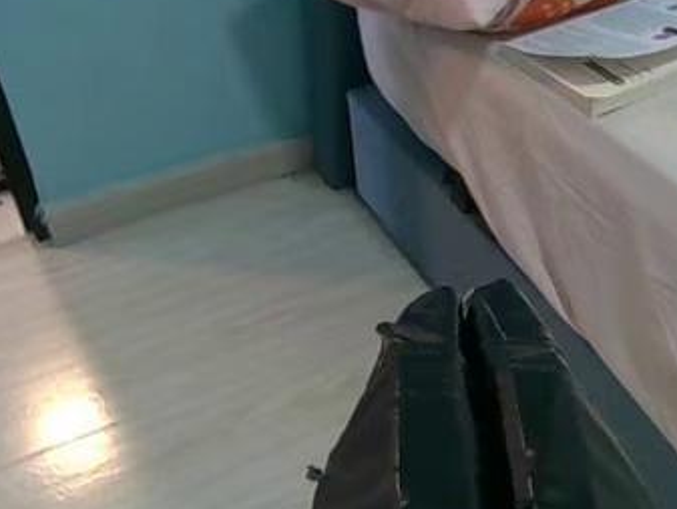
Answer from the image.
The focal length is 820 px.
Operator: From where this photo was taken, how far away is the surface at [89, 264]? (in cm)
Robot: 123.2 centimeters
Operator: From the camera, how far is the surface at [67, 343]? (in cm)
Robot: 112.6 centimeters
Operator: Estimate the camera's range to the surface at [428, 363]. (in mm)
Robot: 84 millimeters
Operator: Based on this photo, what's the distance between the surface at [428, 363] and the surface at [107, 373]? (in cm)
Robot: 105.6 centimeters
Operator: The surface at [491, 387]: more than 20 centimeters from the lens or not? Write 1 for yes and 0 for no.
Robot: 0
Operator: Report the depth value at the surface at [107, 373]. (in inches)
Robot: 42.6 inches
